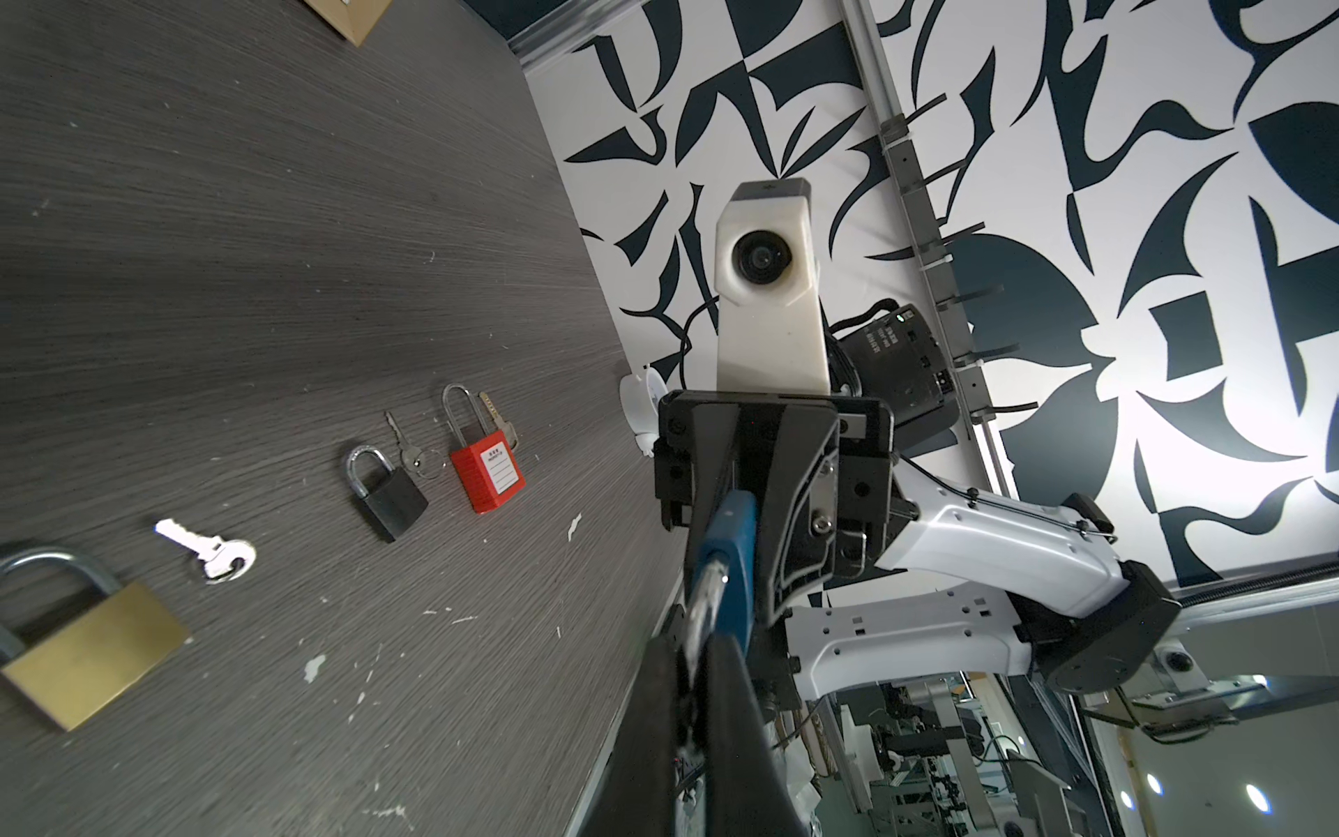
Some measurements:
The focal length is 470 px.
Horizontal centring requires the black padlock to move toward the right.
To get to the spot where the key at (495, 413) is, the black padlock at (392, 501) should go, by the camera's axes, 0.010 meters to the right, 0.043 meters up and 0.119 meters forward.
